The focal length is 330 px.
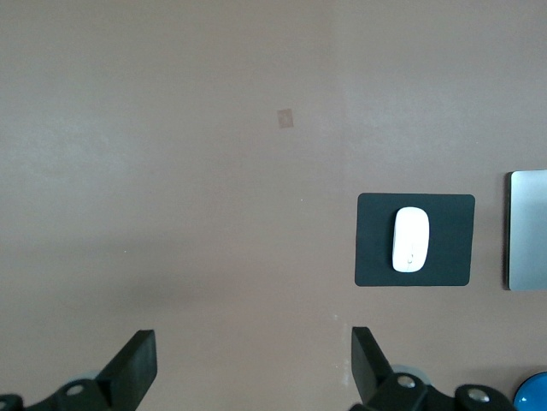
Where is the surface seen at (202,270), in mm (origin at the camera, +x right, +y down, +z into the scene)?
(-126, 104, 565)

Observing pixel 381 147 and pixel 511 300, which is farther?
pixel 511 300

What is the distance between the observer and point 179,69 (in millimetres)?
528

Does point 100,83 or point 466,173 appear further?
point 466,173

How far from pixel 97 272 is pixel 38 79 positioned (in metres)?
0.324

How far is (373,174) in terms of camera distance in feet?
1.836

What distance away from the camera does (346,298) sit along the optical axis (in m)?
0.581

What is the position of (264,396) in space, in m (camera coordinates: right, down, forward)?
(-0.021, 0.337, 0.594)

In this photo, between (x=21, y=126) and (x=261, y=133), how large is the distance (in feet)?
1.266

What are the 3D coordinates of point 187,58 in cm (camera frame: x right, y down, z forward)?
(-14.2, -24.0, 52.7)

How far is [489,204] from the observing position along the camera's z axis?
57.4cm

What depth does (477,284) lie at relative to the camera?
1.931 ft

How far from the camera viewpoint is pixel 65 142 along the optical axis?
533mm

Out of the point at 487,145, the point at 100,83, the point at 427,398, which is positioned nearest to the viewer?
the point at 427,398

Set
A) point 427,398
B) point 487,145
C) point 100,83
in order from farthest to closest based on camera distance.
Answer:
1. point 487,145
2. point 100,83
3. point 427,398

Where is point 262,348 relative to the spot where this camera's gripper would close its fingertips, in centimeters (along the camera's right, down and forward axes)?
(-1.3, 18.3, 42.0)

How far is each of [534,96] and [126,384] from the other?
70.5 centimetres

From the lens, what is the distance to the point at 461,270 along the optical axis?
0.584 meters

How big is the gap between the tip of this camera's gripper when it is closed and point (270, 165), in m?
0.409

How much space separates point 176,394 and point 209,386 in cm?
6.1

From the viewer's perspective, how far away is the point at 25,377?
572 mm

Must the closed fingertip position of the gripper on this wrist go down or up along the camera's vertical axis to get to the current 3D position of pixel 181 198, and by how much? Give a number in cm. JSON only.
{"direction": "up", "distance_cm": 8.0}

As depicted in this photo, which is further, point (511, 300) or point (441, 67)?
point (511, 300)

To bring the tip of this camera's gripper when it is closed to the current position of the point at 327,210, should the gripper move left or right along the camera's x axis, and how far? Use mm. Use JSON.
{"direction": "right", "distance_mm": 98}

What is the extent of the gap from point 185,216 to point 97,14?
345 mm

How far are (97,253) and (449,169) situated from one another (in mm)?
615

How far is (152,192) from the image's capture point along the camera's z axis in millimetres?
547
